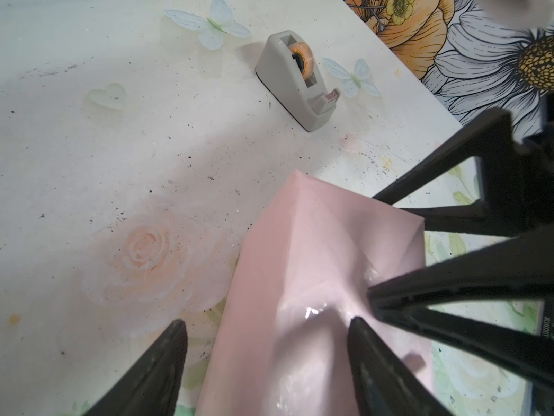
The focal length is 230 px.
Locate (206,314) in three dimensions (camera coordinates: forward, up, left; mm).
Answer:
(197, -83, 60)

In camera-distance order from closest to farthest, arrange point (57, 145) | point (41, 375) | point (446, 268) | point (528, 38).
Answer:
point (446, 268) → point (41, 375) → point (57, 145) → point (528, 38)

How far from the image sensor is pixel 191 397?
175 mm

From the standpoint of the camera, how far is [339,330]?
0.096m

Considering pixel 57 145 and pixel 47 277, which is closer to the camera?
pixel 47 277

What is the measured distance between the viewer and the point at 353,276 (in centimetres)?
10.6

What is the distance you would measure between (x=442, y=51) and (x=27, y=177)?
27.32 inches

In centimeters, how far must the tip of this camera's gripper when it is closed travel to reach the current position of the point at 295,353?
1.4

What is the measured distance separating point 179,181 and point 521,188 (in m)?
0.247

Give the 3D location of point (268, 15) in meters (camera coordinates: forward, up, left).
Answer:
(0.384, 0.304, 0.015)

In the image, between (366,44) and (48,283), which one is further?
(366,44)

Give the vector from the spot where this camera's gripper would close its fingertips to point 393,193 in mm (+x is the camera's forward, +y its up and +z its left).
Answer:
(45, 56, -73)

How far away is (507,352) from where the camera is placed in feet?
0.276

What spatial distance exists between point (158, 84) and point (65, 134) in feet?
0.346

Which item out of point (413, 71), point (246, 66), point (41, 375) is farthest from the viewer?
point (413, 71)

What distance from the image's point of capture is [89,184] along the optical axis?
0.653ft

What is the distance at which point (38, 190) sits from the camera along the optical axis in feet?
0.603

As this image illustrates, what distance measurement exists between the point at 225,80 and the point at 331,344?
303 millimetres

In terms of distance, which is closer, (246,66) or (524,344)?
(524,344)

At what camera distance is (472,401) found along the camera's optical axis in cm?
26.0

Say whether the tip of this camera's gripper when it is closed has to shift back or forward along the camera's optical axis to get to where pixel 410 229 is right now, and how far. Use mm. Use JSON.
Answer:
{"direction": "forward", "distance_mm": 30}

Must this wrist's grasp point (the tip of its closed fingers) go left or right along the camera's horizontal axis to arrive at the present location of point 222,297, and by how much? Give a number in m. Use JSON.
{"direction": "left", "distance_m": 0.044}

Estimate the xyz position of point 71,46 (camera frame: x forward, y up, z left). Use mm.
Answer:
(238, 163, 223)

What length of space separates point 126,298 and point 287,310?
0.505 feet

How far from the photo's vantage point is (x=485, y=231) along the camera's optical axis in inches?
5.54

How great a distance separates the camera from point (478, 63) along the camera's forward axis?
18.43 inches

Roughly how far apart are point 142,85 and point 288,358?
0.290 meters
